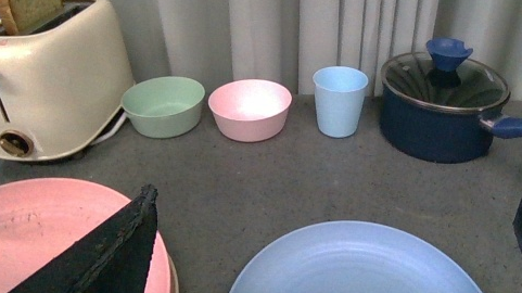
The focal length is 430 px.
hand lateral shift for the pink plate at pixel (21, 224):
Left by 28cm
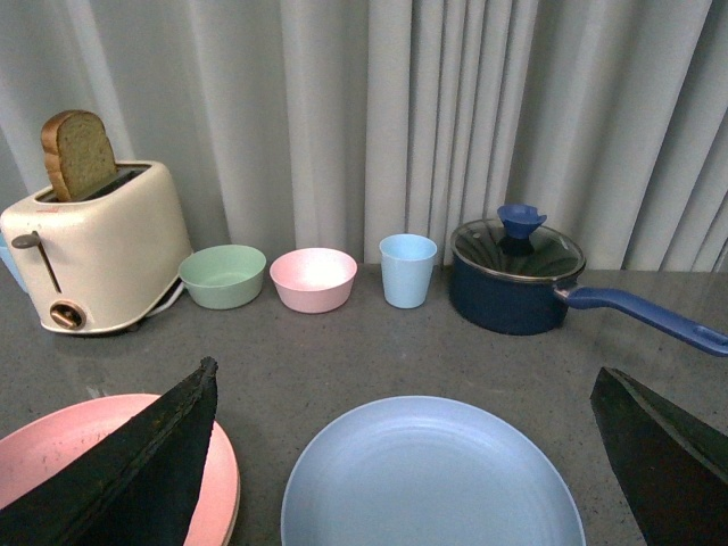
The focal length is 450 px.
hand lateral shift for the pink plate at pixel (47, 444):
Left by 28cm
